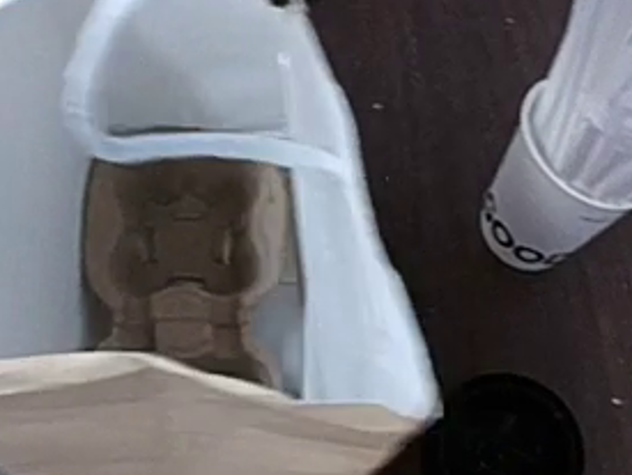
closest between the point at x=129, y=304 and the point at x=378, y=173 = point at x=129, y=304
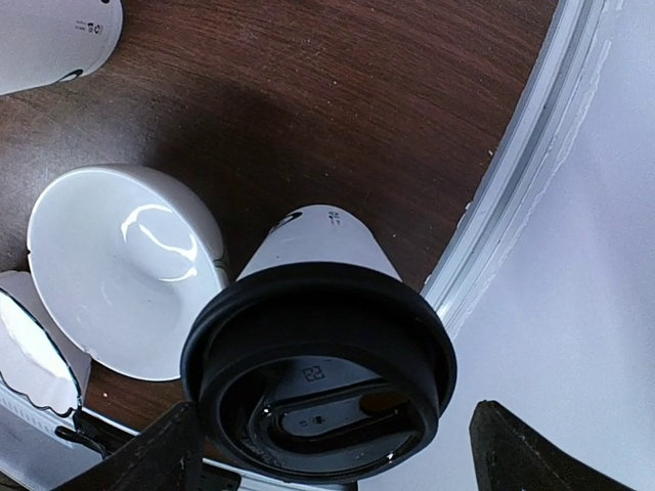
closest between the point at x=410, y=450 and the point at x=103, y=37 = point at x=410, y=450
